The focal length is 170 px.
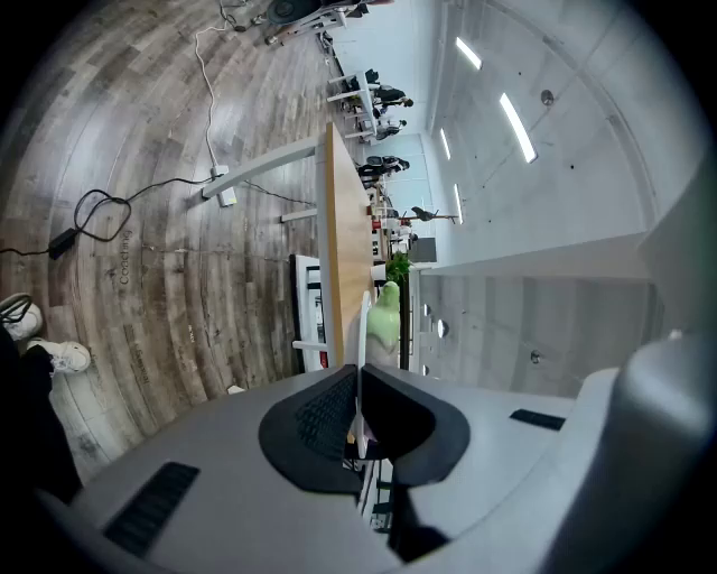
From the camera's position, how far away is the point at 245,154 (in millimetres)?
844

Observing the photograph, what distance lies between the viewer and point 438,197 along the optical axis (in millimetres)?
4996

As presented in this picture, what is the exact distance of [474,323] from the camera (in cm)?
471.3

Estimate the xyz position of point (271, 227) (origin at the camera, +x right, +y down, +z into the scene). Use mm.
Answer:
(-658, -443, 1172)

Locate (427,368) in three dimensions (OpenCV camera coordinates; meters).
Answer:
(3.119, 3.758, 6.873)

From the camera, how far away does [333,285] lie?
47.7cm

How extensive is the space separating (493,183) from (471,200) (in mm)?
1352

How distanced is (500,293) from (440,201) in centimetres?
345.7

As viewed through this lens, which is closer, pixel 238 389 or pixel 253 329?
pixel 238 389

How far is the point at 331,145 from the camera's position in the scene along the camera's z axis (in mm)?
430

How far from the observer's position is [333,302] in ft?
1.582

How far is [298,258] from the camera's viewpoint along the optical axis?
1.409 meters

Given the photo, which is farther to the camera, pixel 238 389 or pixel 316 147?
pixel 238 389

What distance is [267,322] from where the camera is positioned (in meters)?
1.112

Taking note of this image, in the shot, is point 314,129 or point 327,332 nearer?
point 327,332

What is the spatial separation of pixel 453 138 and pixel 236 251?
723.0cm

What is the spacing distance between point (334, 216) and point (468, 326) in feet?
20.173

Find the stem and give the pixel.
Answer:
(362, 370)

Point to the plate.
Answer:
(362, 335)
